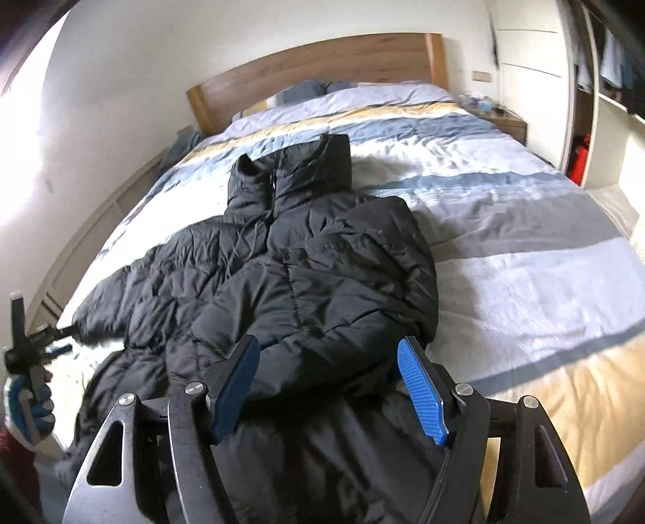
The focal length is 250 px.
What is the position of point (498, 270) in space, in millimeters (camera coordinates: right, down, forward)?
(242, -5, 291)

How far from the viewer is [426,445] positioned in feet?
0.515

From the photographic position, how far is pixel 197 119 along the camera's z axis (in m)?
1.454

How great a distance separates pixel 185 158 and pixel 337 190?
1292mm

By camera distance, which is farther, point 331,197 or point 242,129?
point 242,129

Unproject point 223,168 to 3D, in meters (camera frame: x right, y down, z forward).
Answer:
(-0.423, -0.430, 0.877)

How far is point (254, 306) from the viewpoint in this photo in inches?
9.80

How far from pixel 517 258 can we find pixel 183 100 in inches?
87.53

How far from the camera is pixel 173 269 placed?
41.6 centimetres

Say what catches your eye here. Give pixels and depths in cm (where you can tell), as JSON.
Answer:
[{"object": "bed", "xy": [544, 282]}, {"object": "headboard", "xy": [323, 69], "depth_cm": 123.7}, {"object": "jacket", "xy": [306, 282], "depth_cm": 24.4}]

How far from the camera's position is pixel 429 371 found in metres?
0.082

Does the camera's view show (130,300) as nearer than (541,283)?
No

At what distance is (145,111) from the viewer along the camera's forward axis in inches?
50.57

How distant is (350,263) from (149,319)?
315 mm

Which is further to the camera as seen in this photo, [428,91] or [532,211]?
[428,91]

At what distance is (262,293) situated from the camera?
249 mm

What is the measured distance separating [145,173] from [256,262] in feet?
6.442

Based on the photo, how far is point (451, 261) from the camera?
32.3 centimetres
